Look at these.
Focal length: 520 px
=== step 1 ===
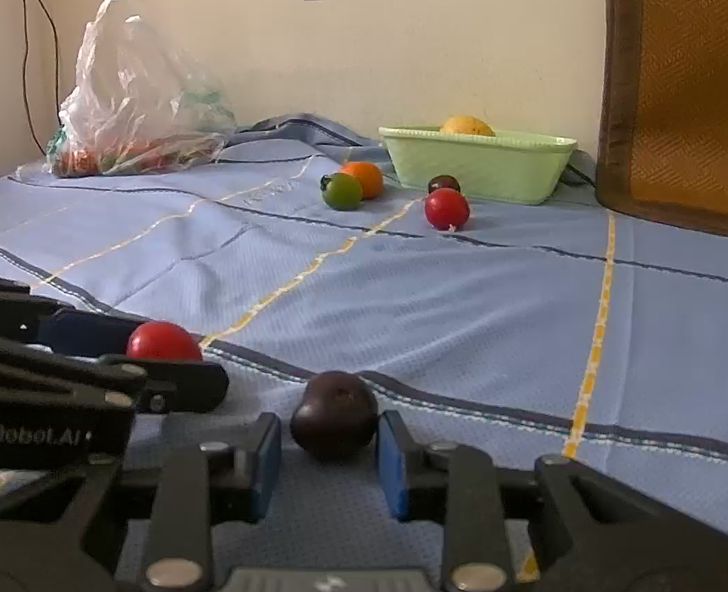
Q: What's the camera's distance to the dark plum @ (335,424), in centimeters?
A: 13.7
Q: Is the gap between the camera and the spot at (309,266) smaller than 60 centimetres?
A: Yes
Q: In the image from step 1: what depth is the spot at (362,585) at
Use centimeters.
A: 5.6
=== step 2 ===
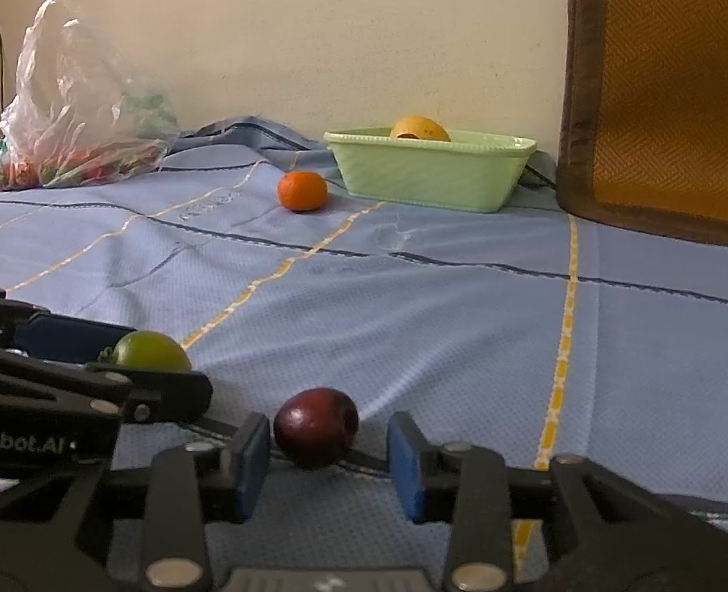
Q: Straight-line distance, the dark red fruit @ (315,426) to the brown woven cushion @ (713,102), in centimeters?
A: 49.8
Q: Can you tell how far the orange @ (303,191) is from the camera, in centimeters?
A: 37.5
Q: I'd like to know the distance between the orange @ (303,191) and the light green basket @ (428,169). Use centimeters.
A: 9.7
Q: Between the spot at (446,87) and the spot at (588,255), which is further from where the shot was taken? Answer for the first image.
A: spot at (446,87)
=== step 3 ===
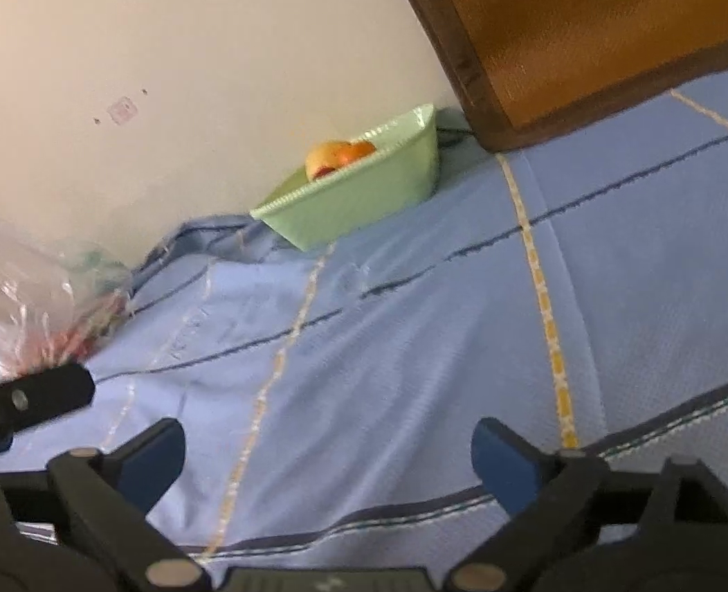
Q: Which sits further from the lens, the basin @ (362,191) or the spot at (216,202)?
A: spot at (216,202)
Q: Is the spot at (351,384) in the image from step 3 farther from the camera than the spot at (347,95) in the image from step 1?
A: No
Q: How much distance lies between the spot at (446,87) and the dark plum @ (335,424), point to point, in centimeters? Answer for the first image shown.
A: 50.2
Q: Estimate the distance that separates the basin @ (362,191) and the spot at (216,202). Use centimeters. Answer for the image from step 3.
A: 26.3
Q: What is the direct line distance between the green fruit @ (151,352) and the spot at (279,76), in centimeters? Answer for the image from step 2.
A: 47.2
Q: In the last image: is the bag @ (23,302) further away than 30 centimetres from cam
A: Yes
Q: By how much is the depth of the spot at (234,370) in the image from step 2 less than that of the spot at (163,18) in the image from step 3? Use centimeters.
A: 27.1
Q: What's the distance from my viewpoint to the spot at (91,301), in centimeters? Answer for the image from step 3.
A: 56.7
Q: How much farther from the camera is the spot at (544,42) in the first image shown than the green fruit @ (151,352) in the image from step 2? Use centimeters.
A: 30.8
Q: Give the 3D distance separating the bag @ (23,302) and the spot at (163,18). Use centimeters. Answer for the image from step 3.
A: 36.2
